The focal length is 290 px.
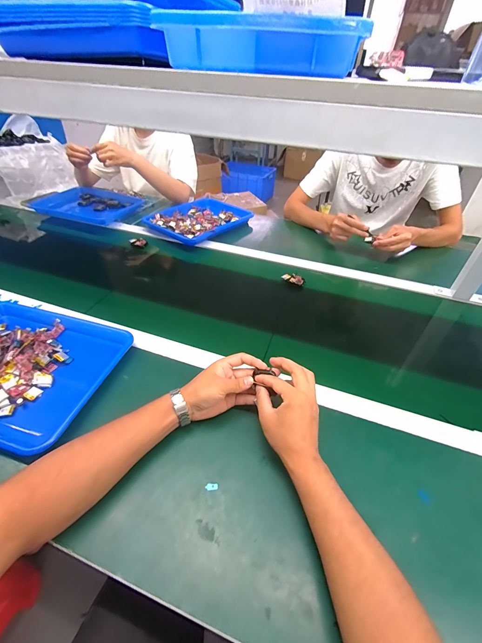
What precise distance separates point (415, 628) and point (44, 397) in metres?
0.538

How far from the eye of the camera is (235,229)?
978mm

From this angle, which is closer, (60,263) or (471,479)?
(471,479)

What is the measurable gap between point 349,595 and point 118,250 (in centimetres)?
121.4

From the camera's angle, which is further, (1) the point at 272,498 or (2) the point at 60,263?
(2) the point at 60,263

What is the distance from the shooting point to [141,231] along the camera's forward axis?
3.106ft

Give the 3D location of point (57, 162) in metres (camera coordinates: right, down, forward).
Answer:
(-0.743, -0.646, 1.167)

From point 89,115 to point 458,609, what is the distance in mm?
702

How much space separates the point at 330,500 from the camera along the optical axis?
32.0 cm

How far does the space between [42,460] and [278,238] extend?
841 millimetres

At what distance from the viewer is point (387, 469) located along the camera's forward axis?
40.7 centimetres

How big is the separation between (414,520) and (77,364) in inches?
22.27

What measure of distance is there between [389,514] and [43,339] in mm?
614

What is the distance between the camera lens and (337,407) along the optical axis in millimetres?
481

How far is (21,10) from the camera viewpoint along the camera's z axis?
1.084ft

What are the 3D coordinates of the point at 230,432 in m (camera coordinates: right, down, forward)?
(-0.016, 0.168, 0.435)

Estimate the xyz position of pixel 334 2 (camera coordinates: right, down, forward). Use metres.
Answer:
(0.085, -0.290, 0.261)

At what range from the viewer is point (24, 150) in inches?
41.90

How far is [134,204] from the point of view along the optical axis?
3.296 feet

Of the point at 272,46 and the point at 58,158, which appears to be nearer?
the point at 272,46

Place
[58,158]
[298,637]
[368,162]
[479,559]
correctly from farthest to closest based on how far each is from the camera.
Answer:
[58,158] > [368,162] > [479,559] > [298,637]

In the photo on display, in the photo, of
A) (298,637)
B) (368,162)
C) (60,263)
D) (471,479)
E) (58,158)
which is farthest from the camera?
(60,263)

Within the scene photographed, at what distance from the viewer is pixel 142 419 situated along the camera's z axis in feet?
1.274
